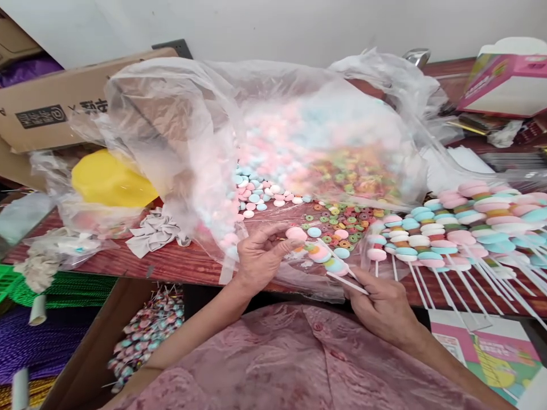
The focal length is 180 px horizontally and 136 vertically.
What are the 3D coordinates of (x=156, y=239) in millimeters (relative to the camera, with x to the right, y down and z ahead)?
(-273, 105, 391)

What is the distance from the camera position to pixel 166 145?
0.916 feet

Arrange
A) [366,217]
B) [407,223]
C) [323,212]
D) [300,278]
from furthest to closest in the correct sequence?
[323,212], [366,217], [407,223], [300,278]

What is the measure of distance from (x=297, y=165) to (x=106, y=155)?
441mm

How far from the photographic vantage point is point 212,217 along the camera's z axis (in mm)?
354

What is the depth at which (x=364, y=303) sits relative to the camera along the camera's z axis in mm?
227

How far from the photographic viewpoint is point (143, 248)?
38.4 centimetres

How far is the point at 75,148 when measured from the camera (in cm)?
48.2

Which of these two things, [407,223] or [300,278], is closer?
[300,278]

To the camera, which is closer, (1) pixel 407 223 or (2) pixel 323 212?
(1) pixel 407 223

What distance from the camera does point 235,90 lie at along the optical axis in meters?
0.353

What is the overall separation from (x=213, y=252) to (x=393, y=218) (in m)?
0.353

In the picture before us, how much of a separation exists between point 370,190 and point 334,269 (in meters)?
0.222

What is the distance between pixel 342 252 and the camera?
13.35 inches

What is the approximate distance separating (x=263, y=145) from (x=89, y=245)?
0.537 metres

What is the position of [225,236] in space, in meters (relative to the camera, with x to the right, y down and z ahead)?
(-0.104, 0.088, 0.370)

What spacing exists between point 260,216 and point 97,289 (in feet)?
2.958

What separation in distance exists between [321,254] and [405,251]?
0.160 metres

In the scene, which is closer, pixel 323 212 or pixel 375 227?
pixel 375 227

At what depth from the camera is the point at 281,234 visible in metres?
0.287

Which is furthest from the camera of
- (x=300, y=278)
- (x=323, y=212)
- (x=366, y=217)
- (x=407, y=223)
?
(x=323, y=212)

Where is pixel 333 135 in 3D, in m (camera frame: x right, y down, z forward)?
(0.142, -0.222, 0.453)

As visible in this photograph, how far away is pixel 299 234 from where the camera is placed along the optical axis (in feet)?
0.864
